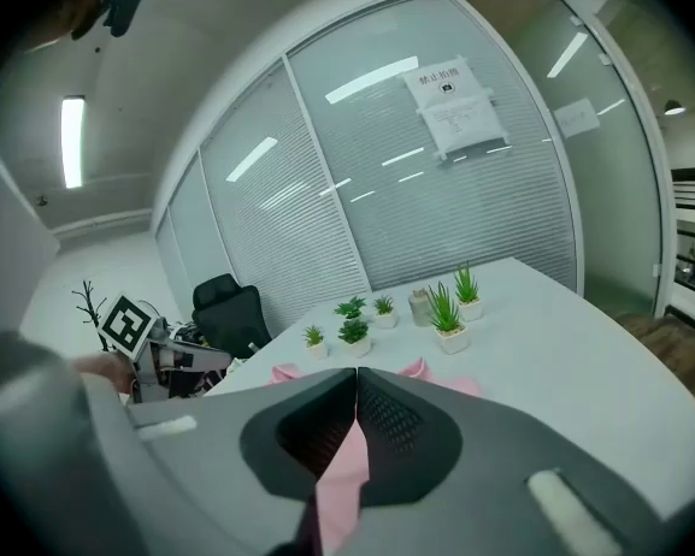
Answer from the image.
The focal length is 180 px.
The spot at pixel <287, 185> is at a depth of 993 millimetres.
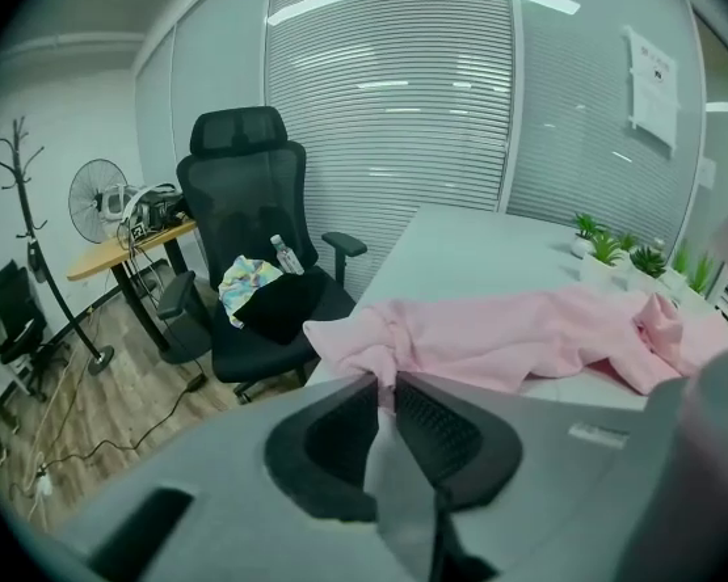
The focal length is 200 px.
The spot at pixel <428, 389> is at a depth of 83 millimetres.
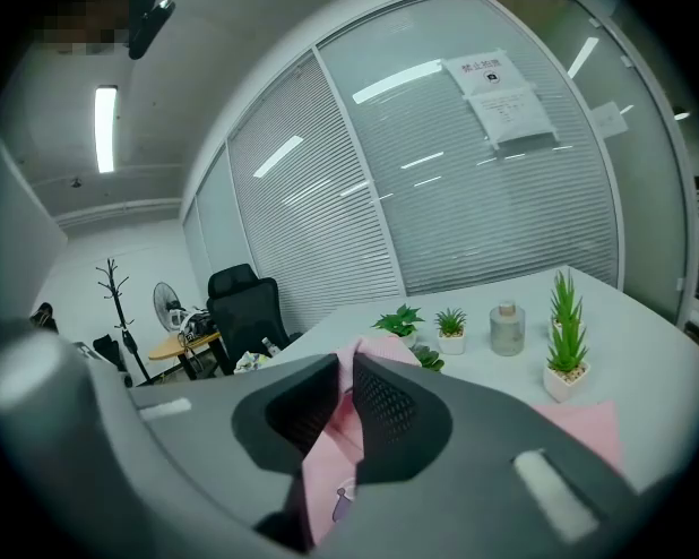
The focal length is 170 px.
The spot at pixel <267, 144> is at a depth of 913 millimetres.
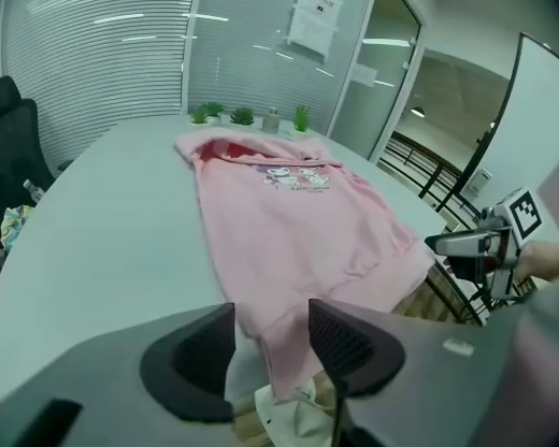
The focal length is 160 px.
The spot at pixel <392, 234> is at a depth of 246 millimetres.
